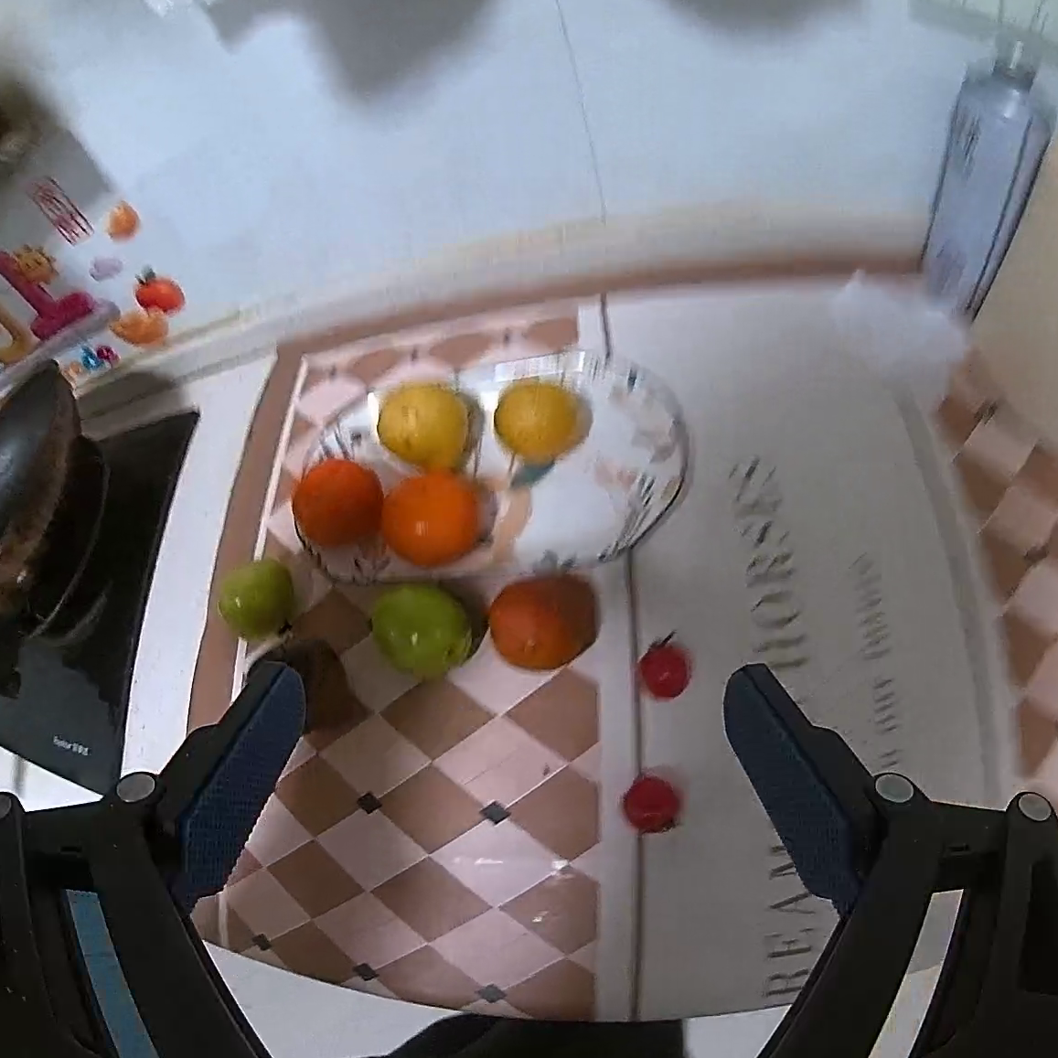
Q1. Width across the orange-brown fruit at (x=543, y=620), please. Report lengths in cm. Number only.
A1. 5.0

Q2. What is the Euclidean distance between the orange-brown fruit at (x=543, y=620) and the oval plate at (x=584, y=508), in cm? Number only.
A2. 9.5

